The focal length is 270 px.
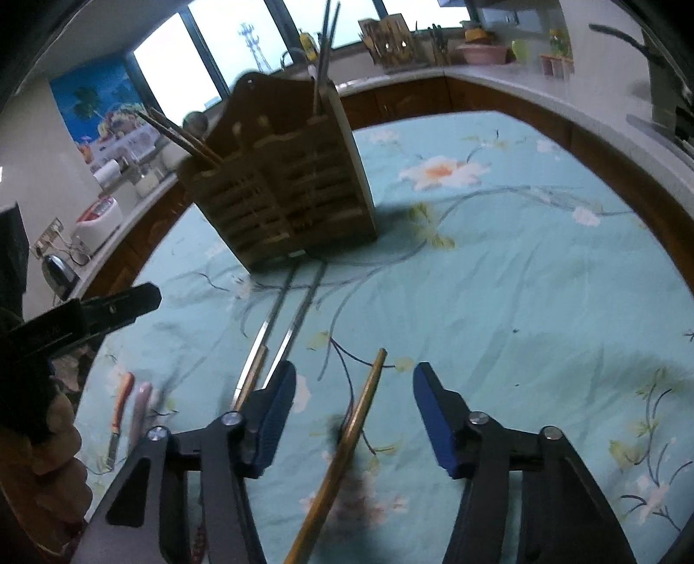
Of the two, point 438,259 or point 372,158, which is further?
point 372,158

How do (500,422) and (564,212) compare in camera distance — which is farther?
(564,212)

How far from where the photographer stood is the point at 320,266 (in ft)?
0.772

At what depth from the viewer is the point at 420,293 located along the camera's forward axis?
0.587ft

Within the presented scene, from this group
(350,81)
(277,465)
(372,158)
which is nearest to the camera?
(277,465)

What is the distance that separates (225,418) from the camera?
0.240 ft

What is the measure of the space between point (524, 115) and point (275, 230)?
637mm

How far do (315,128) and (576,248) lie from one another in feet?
0.715

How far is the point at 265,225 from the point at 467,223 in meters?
0.178

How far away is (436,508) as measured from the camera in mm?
87

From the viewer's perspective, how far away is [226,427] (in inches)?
2.73

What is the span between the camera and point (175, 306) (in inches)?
11.24

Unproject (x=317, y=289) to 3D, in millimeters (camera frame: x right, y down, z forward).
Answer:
(-24, 6, 217)

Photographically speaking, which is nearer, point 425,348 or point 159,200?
point 425,348

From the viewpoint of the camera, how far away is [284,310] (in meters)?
0.213

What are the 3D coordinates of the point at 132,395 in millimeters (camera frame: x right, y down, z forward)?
(-244, 123, 209)

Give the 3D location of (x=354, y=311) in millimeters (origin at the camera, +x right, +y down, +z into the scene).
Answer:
(5, 21, 189)

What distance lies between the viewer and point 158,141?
4.537 ft

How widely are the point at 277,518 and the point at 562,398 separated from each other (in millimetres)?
170

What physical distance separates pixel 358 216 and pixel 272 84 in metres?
0.153

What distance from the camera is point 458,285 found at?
172 mm

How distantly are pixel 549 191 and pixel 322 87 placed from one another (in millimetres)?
231

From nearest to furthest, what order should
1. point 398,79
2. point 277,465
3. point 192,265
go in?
point 277,465 → point 192,265 → point 398,79
